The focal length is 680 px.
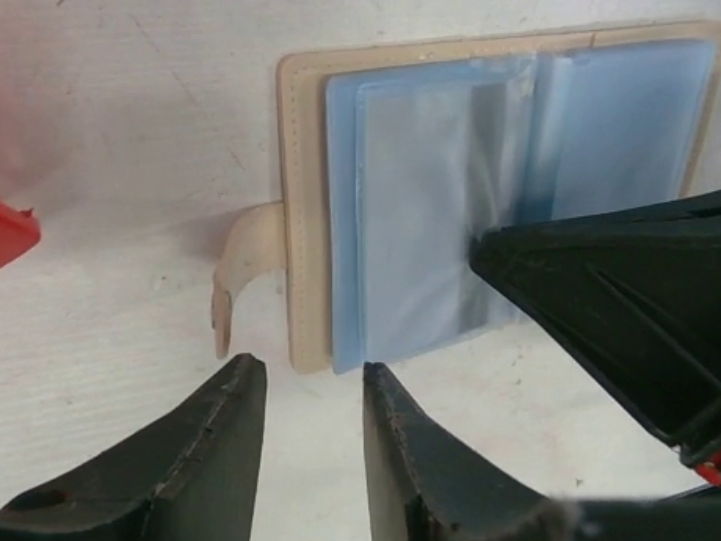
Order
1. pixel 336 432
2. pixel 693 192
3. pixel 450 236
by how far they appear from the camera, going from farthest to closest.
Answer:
pixel 693 192
pixel 336 432
pixel 450 236

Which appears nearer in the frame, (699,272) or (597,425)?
(699,272)

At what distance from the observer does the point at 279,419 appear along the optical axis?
23.7cm

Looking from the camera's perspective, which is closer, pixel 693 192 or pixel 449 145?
pixel 449 145

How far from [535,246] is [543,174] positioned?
0.036m

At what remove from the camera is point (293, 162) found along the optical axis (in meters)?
0.196

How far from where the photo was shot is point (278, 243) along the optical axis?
206 mm

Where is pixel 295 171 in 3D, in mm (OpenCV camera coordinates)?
(-19, -29, 198)

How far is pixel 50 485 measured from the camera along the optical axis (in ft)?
0.254

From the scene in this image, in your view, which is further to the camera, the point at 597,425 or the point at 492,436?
the point at 597,425

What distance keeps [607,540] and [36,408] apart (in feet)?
0.656

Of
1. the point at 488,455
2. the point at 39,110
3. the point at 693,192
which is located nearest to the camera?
the point at 39,110

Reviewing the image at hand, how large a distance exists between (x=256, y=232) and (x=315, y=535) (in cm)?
14.0

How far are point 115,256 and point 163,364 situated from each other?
0.132 feet

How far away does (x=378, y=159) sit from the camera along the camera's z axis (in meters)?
0.205

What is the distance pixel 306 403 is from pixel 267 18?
12.9cm

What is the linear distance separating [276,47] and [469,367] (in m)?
0.145

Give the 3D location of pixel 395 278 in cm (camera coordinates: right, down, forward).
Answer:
(1.2, 0.3, 22.6)

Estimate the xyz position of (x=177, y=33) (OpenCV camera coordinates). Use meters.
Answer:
(-0.045, -0.059, 0.169)

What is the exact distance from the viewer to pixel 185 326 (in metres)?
0.206

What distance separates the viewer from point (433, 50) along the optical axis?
200 millimetres

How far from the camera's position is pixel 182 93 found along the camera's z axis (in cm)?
17.5

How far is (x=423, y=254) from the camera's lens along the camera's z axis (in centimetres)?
22.6
